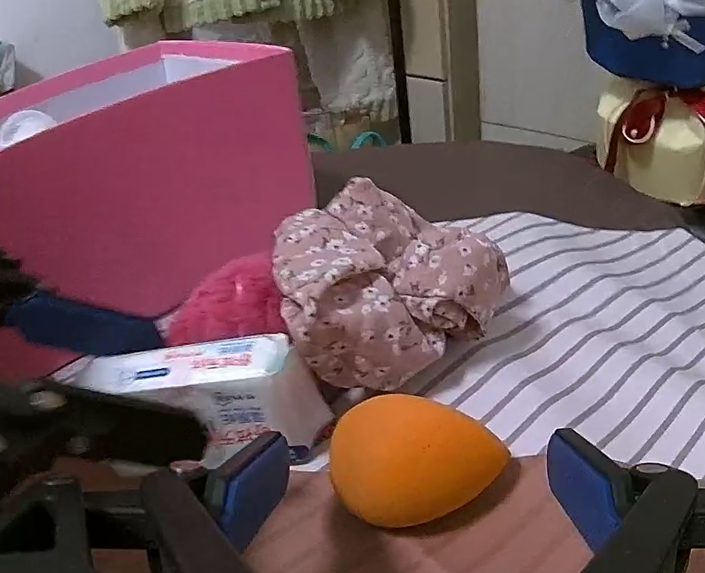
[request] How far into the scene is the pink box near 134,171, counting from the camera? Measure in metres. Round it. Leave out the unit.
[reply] 0.25
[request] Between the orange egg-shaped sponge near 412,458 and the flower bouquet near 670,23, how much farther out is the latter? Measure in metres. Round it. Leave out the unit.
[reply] 0.30
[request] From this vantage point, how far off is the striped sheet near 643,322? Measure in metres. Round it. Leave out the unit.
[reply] 0.24
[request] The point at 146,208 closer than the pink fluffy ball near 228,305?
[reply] no
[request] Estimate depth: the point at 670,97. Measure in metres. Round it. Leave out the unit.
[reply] 0.54
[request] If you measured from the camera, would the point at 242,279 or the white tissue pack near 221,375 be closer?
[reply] white tissue pack near 221,375
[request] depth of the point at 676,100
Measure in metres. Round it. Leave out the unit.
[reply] 0.54
